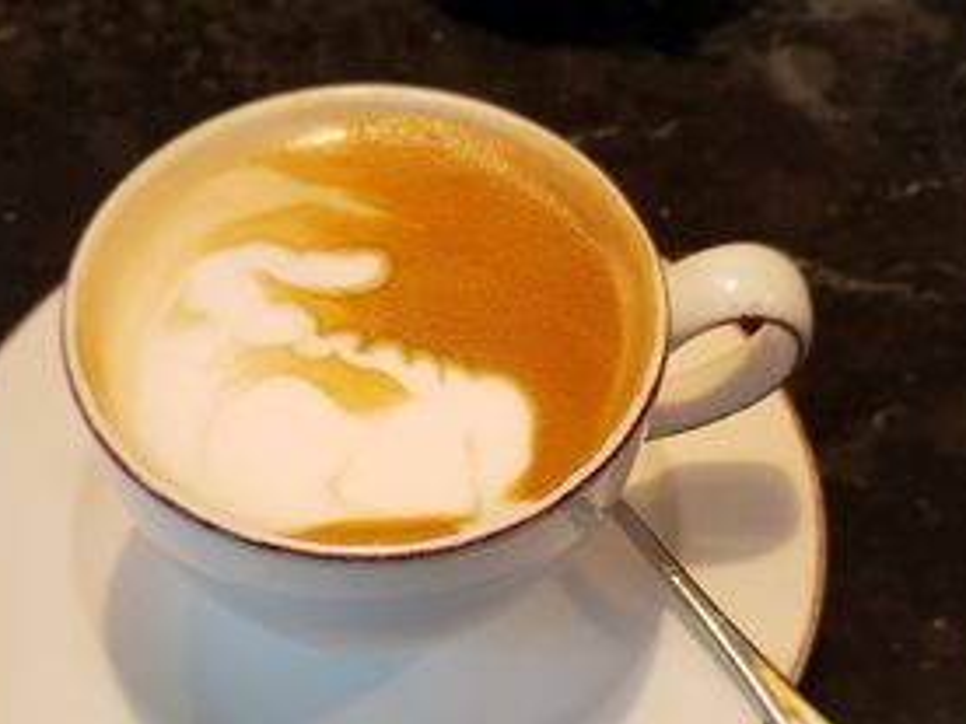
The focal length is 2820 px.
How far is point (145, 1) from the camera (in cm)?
61.0
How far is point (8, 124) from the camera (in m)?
0.59
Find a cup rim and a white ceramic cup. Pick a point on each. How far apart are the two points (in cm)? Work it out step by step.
Cup rim: at (383, 103), depth ≈ 49.1 cm
White ceramic cup: at (551, 519), depth ≈ 43.7 cm
Difference across the image ≈ 7.6 cm
Depth difference = 49.1 − 43.7 = 5.4 cm
Straight-line distance = √(difference across the image² + depth difference²) = √(7.6² + 5.4²) = 9.3 cm
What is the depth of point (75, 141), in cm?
58.4
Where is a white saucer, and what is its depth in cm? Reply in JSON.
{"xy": [369, 715], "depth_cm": 47.6}
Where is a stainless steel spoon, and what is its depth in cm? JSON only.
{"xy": [764, 683], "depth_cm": 45.6}
